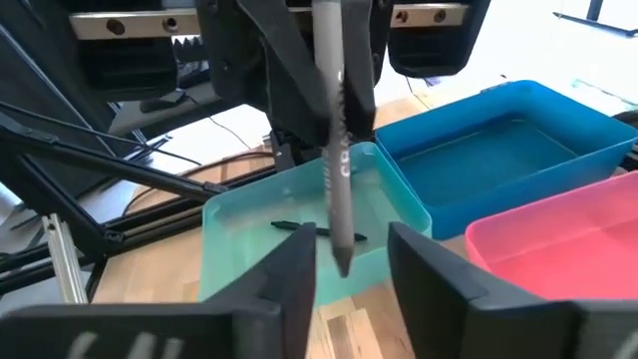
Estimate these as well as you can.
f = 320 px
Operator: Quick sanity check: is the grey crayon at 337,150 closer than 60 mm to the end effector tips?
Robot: yes
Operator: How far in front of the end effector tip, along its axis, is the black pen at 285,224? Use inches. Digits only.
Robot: 12.5
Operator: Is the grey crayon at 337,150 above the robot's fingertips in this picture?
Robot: yes
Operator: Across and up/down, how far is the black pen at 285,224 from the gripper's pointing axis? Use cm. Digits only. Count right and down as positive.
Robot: (-6.9, 16.8)
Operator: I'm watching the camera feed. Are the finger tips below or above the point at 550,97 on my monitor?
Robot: below
